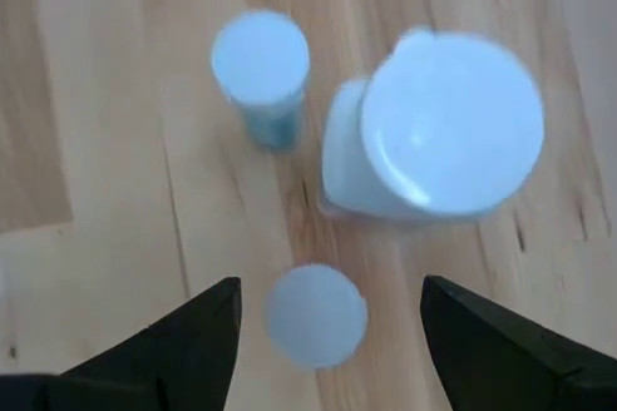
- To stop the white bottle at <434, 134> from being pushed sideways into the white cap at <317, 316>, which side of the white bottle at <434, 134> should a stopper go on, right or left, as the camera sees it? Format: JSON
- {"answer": "left"}
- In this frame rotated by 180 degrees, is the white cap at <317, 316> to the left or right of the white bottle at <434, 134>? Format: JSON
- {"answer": "right"}
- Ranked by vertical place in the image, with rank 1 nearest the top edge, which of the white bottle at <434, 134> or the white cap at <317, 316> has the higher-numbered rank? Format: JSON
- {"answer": "the white cap"}
